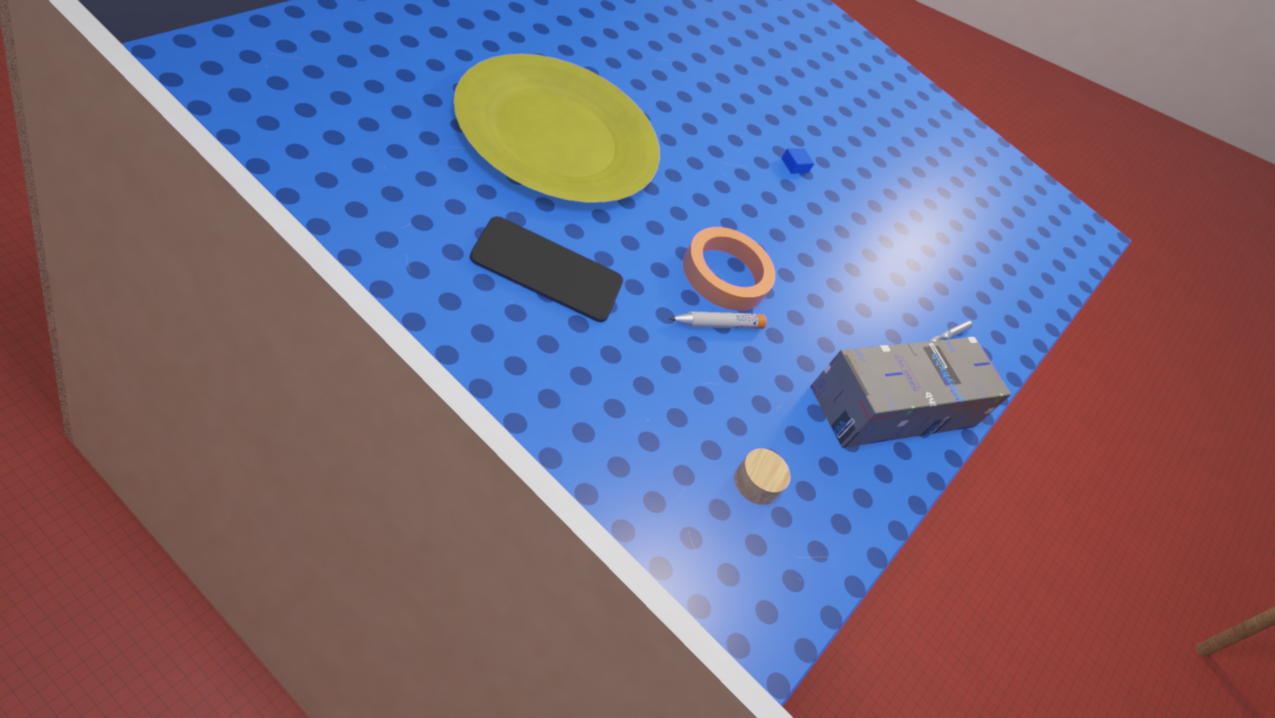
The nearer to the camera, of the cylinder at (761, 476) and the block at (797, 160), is the cylinder.
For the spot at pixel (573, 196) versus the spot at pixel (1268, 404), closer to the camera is the spot at pixel (573, 196).
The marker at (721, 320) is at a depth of 104.7 cm.
